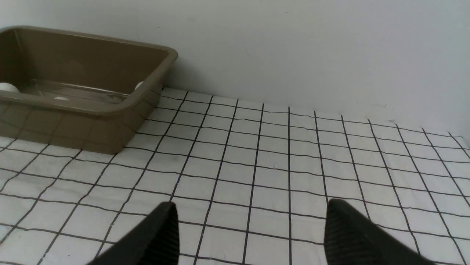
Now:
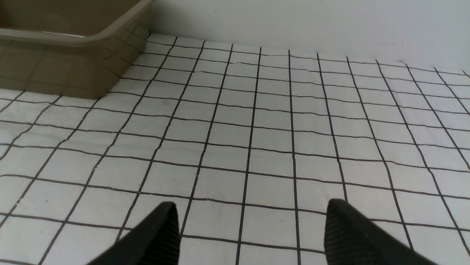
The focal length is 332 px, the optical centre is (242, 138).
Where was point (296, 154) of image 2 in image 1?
[292, 215]
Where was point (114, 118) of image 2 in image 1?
[129, 174]
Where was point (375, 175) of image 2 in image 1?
hidden
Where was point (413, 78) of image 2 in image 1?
[402, 139]
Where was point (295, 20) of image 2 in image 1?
[295, 81]
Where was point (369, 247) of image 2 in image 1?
on the gripper
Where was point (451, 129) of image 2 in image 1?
[435, 193]
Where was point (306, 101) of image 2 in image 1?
[303, 160]
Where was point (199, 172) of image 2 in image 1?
[204, 230]
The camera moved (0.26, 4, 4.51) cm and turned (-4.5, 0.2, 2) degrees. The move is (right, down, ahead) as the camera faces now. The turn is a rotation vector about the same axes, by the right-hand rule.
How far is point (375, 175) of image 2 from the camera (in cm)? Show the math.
Match in image 1: hidden, so can't triangulate
Depth by eye ~ 34.3 cm
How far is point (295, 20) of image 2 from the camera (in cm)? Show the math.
Match in image 1: (295, 81)
Lens distortion: small
With the camera's turn undone = (295, 81) rotated by (4.5, -0.2, -2) degrees = (292, 52)
Disparity in y = 52 - 20 = 32 px
Pixels from centre = 52 - 138 = -86 px
Depth = (focal length * move down - pixels from centre * move ahead) / disparity = (332 * 4 - (-86) * 4.51) / 32 = (1328 - (-387.86)) / 32 = 1715.86 / 32 = 53.6 cm
